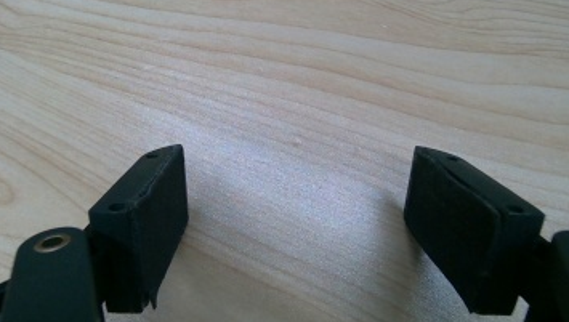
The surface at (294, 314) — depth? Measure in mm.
92 millimeters

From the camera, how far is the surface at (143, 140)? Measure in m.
0.115 meters

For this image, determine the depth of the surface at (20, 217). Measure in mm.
101 millimeters

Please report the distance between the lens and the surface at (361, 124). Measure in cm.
12.2 centimeters

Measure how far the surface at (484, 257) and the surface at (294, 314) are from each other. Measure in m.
0.049 meters

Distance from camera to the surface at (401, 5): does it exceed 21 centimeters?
no

